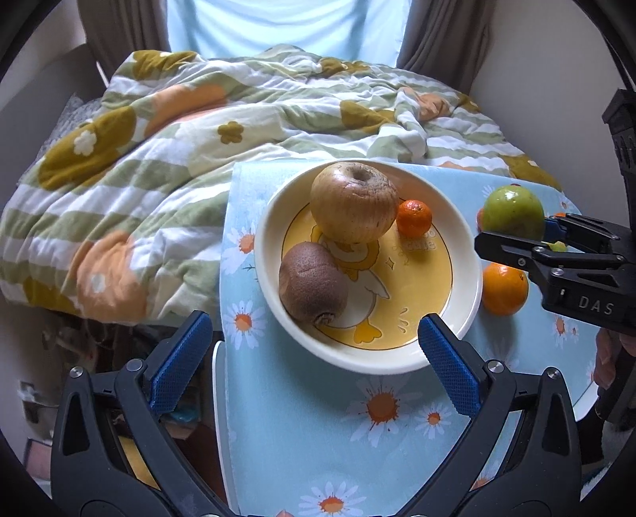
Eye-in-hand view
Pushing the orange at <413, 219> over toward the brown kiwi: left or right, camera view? left
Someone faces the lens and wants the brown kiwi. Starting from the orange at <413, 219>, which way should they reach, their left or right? right
